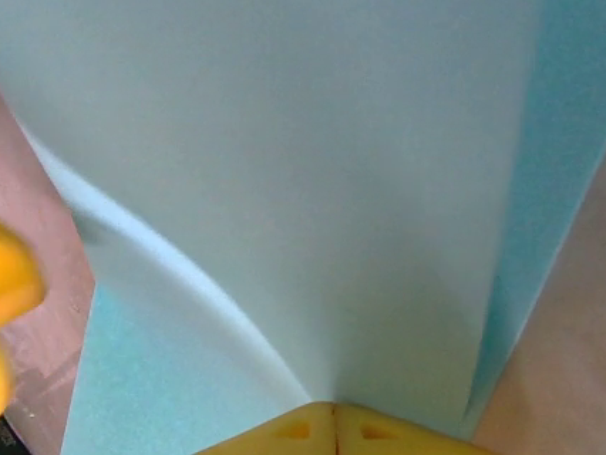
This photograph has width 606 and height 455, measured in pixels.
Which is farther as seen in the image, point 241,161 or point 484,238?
point 241,161

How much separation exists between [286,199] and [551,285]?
39 millimetres

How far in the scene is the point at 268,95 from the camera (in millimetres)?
76

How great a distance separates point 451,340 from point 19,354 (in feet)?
0.860

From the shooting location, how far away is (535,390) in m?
0.061

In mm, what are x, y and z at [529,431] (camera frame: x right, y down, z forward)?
(27, 24, 64)

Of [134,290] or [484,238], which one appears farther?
[134,290]

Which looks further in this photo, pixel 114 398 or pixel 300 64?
pixel 114 398

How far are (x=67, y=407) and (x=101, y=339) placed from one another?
100 millimetres

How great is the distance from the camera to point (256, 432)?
3.11 inches

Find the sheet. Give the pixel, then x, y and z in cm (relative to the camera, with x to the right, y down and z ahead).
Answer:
[307,128], at (0.1, -1.3, 7.3)

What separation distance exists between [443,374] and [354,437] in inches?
0.62

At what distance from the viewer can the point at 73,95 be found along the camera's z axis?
0.121m

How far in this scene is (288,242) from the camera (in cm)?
8.4

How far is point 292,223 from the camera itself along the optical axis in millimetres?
82

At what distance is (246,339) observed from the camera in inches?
4.12

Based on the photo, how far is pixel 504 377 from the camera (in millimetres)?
64

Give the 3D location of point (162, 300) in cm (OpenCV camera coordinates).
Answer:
(-3.0, 1.6, 12.4)
